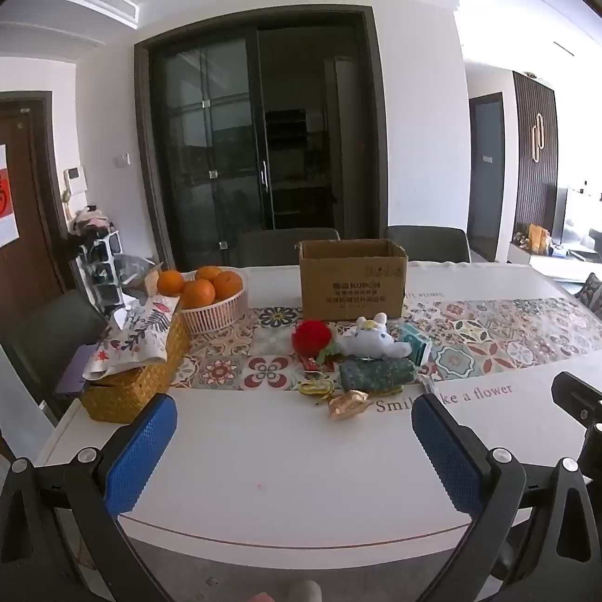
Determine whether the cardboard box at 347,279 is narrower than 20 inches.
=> Yes
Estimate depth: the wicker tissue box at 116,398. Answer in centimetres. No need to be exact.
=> 38 centimetres
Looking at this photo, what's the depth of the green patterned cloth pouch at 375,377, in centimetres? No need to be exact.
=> 46 centimetres
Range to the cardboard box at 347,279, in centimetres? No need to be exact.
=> 59 centimetres
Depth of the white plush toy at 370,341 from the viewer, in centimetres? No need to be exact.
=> 49 centimetres
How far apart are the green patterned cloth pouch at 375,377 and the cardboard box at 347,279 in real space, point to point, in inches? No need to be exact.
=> 9 inches
